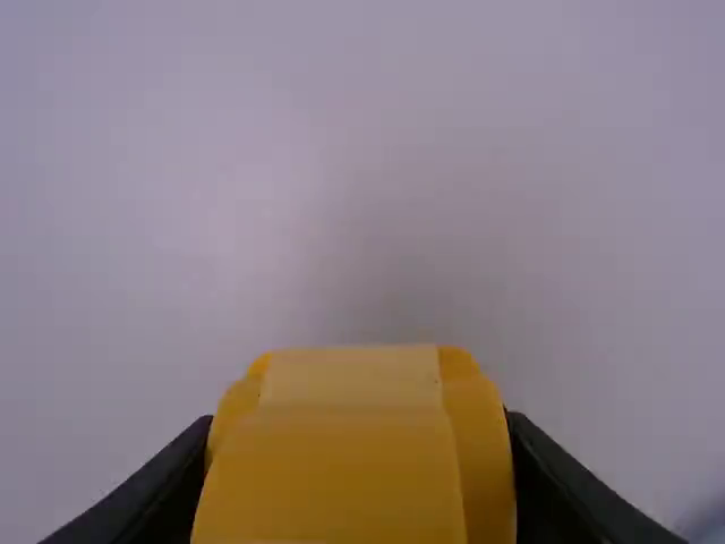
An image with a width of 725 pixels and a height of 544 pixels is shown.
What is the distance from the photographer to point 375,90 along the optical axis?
0.596ft

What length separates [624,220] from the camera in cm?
19.3

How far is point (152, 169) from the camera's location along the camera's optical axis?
0.181m

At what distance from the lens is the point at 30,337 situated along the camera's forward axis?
18.7 cm

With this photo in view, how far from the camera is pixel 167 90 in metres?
0.178

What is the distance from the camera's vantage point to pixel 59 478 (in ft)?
0.640

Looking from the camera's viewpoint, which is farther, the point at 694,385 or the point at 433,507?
the point at 694,385

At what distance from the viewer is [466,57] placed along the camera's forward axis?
0.182 meters

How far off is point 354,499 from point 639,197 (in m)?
0.190

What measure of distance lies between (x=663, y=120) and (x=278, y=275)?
17.8 centimetres

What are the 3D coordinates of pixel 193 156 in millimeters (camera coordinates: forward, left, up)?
(181, 70, 49)

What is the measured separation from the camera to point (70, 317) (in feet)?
0.613

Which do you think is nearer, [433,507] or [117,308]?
[433,507]

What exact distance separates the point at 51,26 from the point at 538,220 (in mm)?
212

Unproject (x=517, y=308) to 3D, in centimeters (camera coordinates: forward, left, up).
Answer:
(19.5, -6.7, -1.4)

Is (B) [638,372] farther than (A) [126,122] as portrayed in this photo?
Yes
